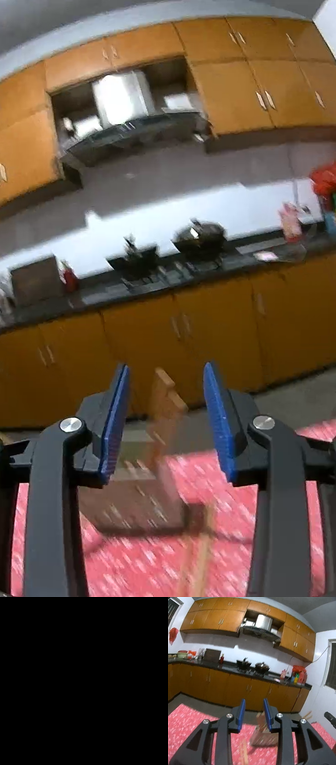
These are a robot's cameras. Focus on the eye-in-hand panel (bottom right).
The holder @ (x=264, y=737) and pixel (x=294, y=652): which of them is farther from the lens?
Pixel (x=294, y=652)
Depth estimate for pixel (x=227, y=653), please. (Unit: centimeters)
About 171.9 centimeters
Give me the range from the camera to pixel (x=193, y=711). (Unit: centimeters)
About 36.5 centimeters
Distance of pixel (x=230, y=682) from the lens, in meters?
About 1.334 meters
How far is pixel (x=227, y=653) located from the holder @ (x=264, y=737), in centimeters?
About 181.4 centimeters
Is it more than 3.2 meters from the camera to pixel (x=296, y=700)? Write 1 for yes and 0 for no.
0
